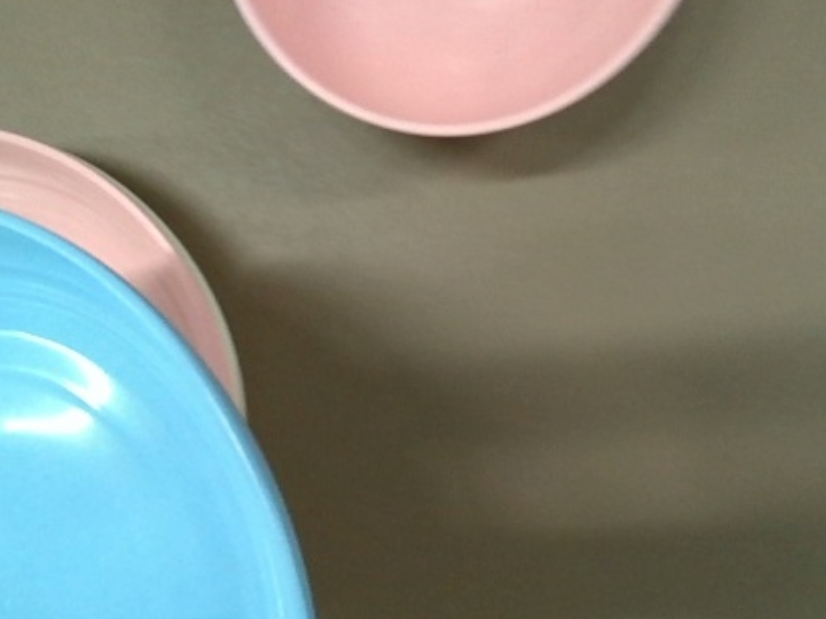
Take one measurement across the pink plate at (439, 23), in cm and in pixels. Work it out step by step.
Physical size ≈ 11.1 cm
Edge pixels: (248, 23), (662, 23)
Size in pixels = 662 − 248 = 414 px
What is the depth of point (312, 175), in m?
0.275
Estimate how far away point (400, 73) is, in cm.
24.9
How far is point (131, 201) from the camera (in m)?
0.250
